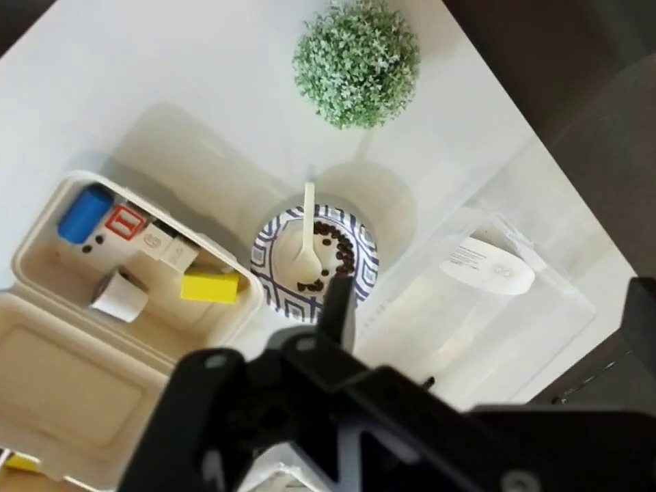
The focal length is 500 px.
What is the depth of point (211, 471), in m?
0.08
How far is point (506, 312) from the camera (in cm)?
70.5
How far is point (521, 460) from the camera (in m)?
0.07
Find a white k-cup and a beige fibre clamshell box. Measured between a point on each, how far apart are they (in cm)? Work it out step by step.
White k-cup: at (120, 298), depth ~ 55.9 cm
Beige fibre clamshell box: at (177, 310), depth ~ 62.0 cm
Gap in the image plane ~ 4.3 cm
Depth gap = 62.0 - 55.9 = 6.1 cm
Straight-line distance = sqrt(gap in the image plane**2 + depth gap**2) = sqrt(4.3**2 + 6.1**2) = 7.5 cm
